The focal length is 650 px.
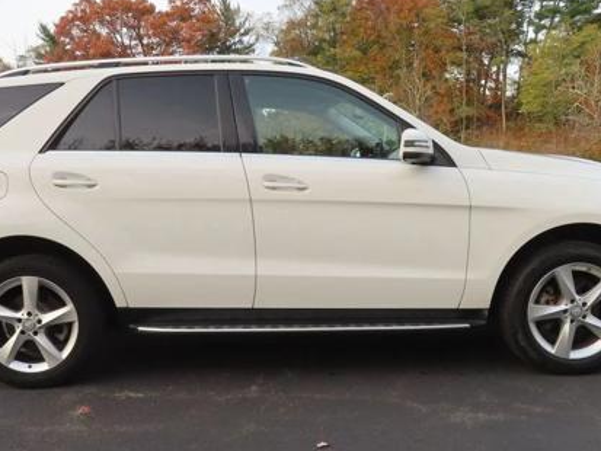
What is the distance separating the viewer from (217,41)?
189 feet

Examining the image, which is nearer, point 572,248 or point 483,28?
point 572,248

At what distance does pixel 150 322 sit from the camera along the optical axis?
3843 millimetres

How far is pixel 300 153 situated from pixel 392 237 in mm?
732

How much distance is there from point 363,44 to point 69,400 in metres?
44.2

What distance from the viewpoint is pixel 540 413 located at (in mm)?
3466

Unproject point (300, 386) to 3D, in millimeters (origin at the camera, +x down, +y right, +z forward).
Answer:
(972, -1, 3897)

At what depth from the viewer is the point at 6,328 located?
387 centimetres

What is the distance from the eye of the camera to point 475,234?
12.8 feet

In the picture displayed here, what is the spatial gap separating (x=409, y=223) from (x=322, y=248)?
53 cm

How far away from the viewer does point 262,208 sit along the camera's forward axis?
3.78m

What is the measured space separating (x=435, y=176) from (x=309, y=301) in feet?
3.42

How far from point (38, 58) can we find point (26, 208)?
6217cm

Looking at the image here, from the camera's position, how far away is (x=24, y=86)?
3.96 metres

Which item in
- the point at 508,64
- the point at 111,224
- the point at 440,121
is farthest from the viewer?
the point at 508,64

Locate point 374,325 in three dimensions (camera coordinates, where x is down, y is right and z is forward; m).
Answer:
(0.59, 0.44, 3.88)

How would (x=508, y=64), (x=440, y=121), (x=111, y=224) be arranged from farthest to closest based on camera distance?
1. (x=508, y=64)
2. (x=440, y=121)
3. (x=111, y=224)

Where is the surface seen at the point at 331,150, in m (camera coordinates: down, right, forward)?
(-0.44, 0.18, 3.92)

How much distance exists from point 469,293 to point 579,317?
696 millimetres

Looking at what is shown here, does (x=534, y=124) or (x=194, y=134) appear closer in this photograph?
(x=194, y=134)

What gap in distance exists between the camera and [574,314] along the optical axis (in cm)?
397

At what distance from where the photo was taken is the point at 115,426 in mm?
3331

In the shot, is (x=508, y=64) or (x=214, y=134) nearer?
(x=214, y=134)
